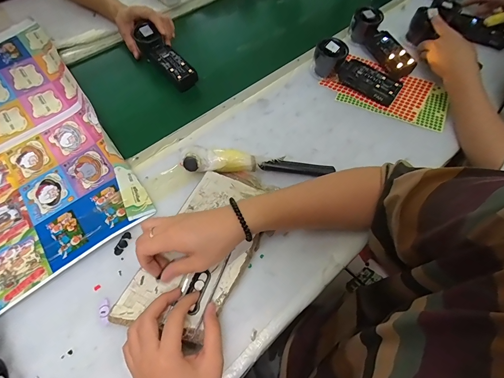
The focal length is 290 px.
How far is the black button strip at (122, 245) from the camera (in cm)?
37.8
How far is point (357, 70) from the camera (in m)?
0.48
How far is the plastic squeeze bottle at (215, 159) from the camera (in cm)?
41.3
